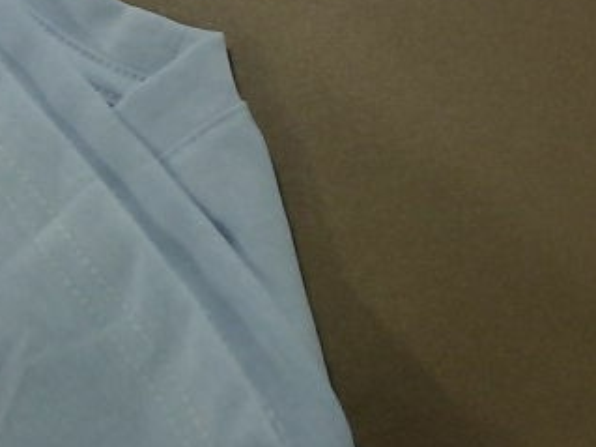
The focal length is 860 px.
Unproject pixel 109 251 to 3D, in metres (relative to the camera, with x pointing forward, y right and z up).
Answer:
(0.189, -0.041, -0.006)

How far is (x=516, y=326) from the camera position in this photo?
175 mm

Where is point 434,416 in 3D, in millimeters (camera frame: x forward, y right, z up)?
(173, 26, -37)

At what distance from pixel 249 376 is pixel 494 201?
0.202ft

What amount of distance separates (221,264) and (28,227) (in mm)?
46

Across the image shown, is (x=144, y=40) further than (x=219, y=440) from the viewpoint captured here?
Yes

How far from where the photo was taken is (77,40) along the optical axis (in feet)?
0.673

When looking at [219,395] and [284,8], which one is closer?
[219,395]

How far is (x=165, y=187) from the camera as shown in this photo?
0.190m

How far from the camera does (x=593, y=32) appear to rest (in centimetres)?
18.8

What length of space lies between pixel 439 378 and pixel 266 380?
3.4 centimetres

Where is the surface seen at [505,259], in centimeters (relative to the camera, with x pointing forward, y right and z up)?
(17.8, 4.1, -0.7)

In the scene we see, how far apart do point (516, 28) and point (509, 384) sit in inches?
2.98

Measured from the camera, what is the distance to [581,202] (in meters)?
0.179

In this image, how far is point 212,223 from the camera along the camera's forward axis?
0.188 metres

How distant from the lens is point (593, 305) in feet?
0.571

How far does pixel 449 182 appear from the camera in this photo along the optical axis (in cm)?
18.4

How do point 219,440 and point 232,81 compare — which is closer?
point 219,440

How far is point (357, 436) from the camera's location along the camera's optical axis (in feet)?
0.570

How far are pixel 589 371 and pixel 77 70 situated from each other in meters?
0.129

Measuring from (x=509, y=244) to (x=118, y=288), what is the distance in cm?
8.2
